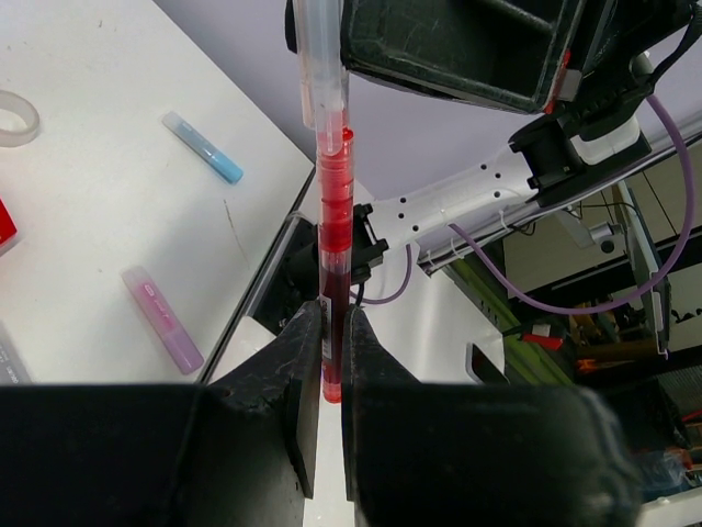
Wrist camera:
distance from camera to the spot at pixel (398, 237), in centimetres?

49.3

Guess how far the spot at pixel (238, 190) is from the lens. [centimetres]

59.1

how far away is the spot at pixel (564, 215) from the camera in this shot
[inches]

31.4

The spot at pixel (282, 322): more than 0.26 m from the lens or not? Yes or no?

yes

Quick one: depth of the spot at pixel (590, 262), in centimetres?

320.2

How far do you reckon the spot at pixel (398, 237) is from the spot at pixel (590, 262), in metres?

3.219

